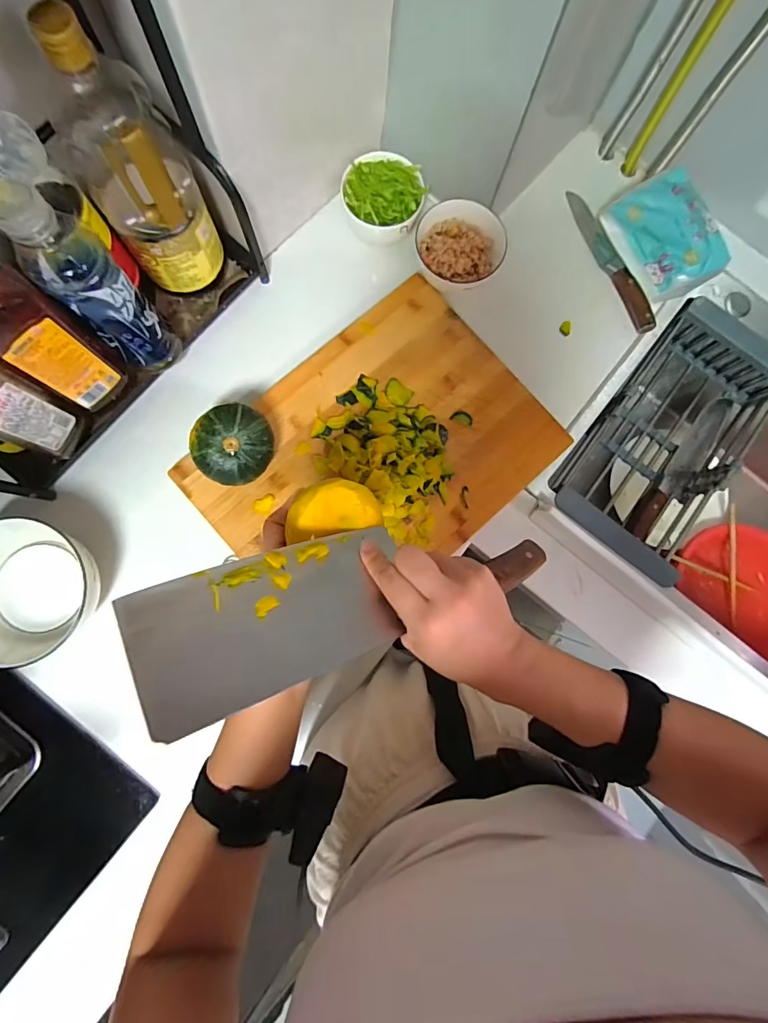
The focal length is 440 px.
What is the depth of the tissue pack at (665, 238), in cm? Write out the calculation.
Opposite edges: (634, 185), (696, 288)
True size across the line of sight ≈ 15.8 cm
Apparent size = √((696 − 634)² + (288 − 185)²) = 120 px
Depth = focal length × true size ÷ apparent size = 440 × 15.8 ÷ 120 = 57.9 cm
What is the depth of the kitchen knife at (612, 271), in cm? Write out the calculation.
Opposite edges: (568, 191), (650, 331)
True size across the line of sight ≈ 22.6 cm
Apparent size = √((650 − 568)² + (331 − 191)²) = 162 px
Depth = focal length × true size ÷ apparent size = 440 × 22.6 ÷ 162 = 61.4 cm
